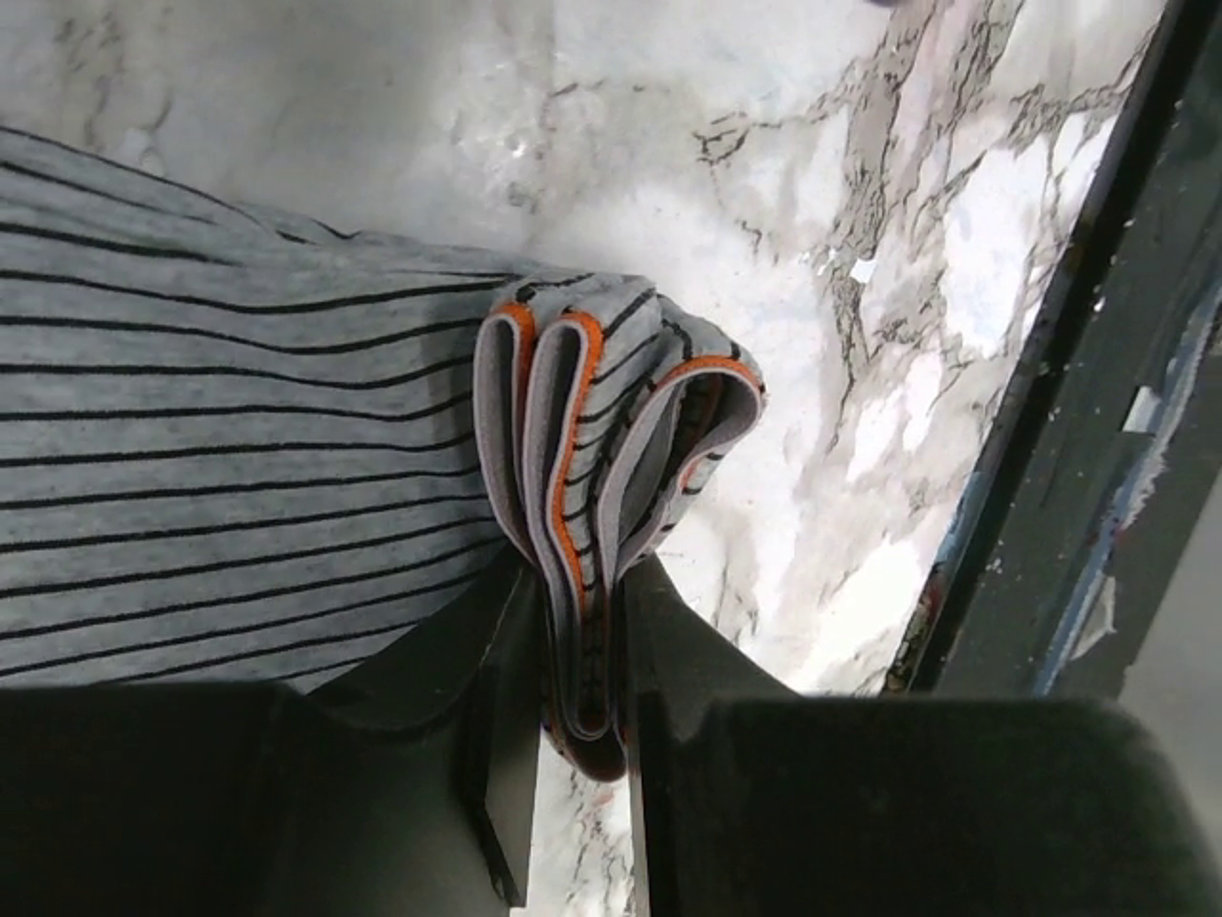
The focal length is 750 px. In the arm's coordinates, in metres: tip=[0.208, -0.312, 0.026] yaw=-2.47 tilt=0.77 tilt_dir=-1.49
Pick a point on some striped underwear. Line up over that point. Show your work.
Striped underwear: pixel (281, 425)
Where the gripper would land: (559, 543)
Gap right in the image ≈ -0.052 m
Gap up in the image ≈ 0.032 m
Image right, in the arm's axes = (cos(yaw), sin(yaw)) = (cos(-2.47), sin(-2.47)) = (-0.783, -0.622)
Image up, in the arm's axes = (-sin(yaw), cos(yaw)) = (0.622, -0.783)
Move = gap right × image right + gap up × image up = -0.052 × (-0.783, -0.622) + 0.032 × (0.622, -0.783) = (0.061, 0.007) m
New position = tip + move = (0.208, -0.312) + (0.061, 0.007) = (0.269, -0.305) m
Length of the move = √(0.061² + 0.007²) = 0.061 m
Lined up before the move (within 0.02 m)? 0.061 ≥ 0.02, so no
